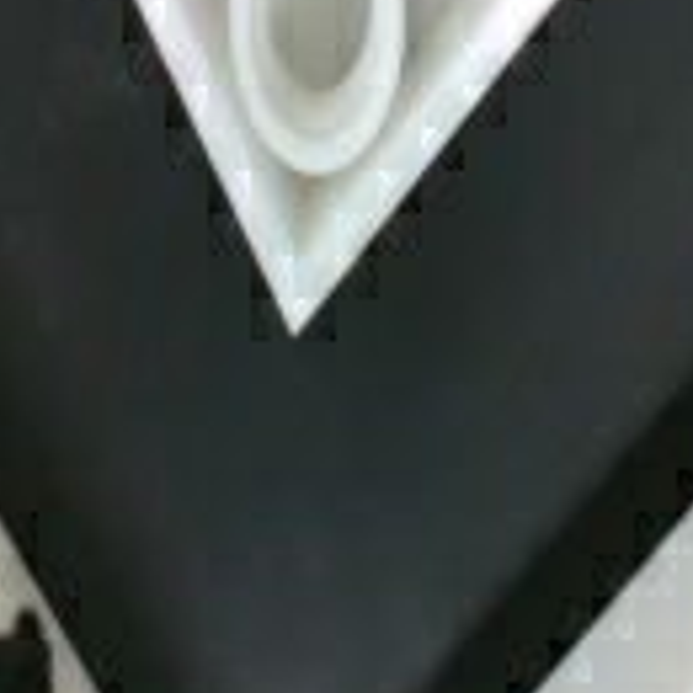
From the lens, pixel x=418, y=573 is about 8.4in away.
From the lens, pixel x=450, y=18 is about 7.3in away.
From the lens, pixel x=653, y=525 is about 8.4in away.
